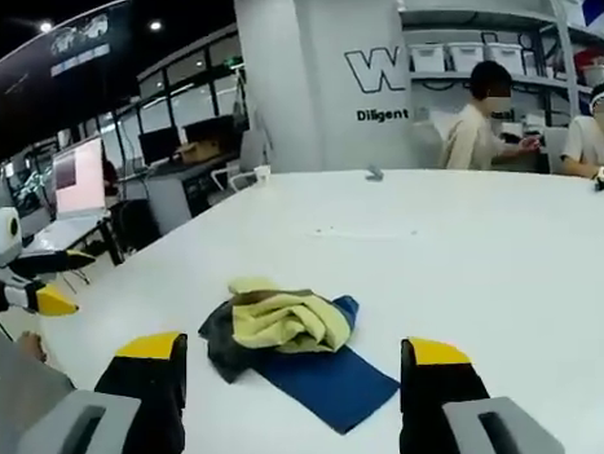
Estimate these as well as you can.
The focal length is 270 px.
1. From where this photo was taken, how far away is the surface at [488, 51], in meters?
1.423 m
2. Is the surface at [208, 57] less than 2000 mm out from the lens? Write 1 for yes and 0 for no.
0
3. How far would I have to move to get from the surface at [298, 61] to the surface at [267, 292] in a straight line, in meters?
2.633 m
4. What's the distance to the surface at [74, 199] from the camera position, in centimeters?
67.1 cm
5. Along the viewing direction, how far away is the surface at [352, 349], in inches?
12.8 in
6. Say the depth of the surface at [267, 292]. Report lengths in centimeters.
37.2 cm
